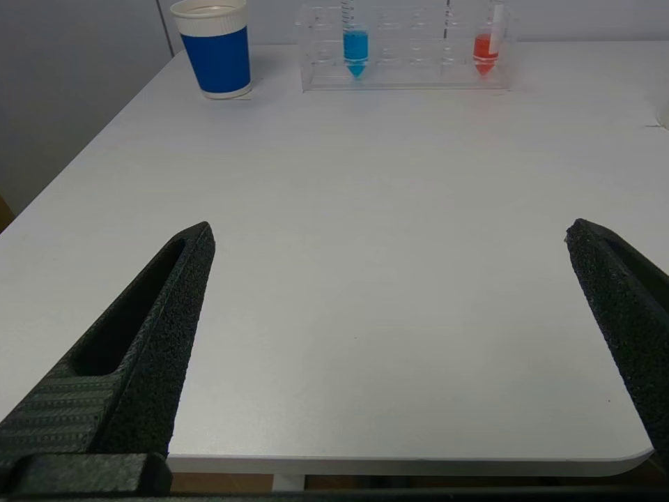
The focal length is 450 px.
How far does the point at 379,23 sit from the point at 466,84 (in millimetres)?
199

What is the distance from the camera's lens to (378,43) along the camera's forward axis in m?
0.572

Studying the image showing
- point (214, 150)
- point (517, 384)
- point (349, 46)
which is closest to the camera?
point (517, 384)

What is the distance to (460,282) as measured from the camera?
0.282 metres

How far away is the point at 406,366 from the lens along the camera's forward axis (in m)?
0.240

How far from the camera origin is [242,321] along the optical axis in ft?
0.891

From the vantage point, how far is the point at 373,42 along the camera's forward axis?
568 millimetres

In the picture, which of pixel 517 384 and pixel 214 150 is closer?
pixel 517 384

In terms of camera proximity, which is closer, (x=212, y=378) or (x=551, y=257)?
(x=212, y=378)

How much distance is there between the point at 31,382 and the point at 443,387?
0.220m

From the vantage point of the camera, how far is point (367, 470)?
0.210 metres

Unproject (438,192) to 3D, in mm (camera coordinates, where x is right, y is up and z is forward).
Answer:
(84, 47, 356)

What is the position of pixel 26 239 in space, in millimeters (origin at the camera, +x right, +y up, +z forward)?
(-228, 9, 345)

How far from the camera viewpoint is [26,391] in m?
0.248

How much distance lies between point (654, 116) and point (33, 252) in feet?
1.857

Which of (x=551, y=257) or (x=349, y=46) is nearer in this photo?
(x=551, y=257)

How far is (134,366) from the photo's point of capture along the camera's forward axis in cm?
7.8

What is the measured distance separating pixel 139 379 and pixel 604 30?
75.7cm

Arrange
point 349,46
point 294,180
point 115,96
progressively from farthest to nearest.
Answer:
point 115,96 > point 349,46 > point 294,180

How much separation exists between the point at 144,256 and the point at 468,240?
22.7cm

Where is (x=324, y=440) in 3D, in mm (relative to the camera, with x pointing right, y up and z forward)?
(-4, -90, 214)

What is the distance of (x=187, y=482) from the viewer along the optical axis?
0.740 feet

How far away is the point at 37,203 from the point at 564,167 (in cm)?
44.0
